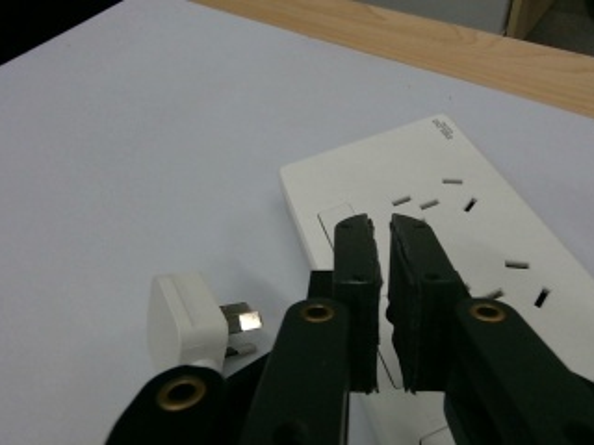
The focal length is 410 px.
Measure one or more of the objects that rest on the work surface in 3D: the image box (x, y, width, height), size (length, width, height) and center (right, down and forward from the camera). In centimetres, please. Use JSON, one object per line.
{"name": "white power plug", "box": [147, 273, 115, 100], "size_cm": [3.9, 3.1, 3.8], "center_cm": [-3.4, 3.9, 14.8]}

